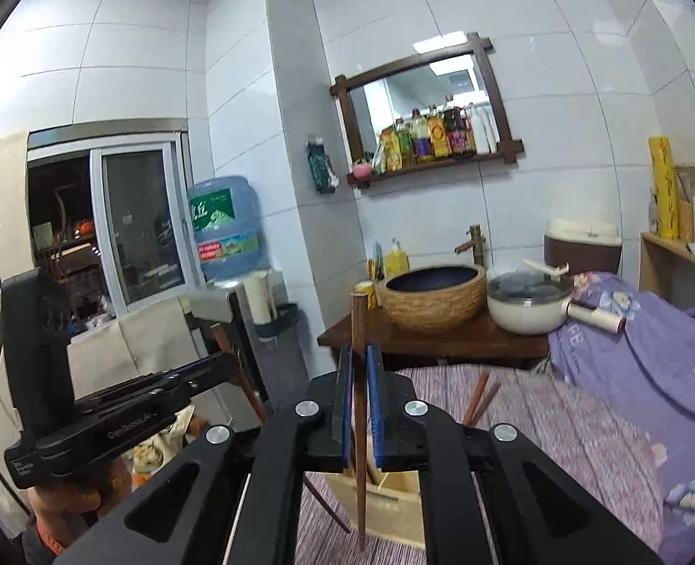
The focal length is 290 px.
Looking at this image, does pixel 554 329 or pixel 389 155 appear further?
pixel 389 155

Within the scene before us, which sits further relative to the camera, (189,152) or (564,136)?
(189,152)

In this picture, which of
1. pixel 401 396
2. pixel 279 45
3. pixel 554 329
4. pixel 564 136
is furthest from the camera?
pixel 279 45

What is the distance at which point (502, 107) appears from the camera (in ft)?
2.78

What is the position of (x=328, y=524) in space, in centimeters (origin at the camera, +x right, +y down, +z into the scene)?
(-3.3, 36.3, 32.3)

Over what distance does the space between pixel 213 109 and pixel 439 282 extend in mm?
1335

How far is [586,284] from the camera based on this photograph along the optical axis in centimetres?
64.3

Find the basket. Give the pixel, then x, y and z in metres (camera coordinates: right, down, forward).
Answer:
(396,505), at (0.048, 0.233, 0.234)

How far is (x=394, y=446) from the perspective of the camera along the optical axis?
0.221 feet

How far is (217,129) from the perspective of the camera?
1.16 metres

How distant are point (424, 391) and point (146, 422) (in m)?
0.61

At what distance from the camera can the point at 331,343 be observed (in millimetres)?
1045

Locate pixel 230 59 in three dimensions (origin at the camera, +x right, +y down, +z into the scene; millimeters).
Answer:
(-570, -1056, 998)

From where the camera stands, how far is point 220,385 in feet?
3.88

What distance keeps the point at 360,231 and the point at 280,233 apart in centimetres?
41.3

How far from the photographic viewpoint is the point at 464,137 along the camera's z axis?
0.90m

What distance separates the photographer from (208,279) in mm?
1234

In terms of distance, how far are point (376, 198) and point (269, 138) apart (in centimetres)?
55.1
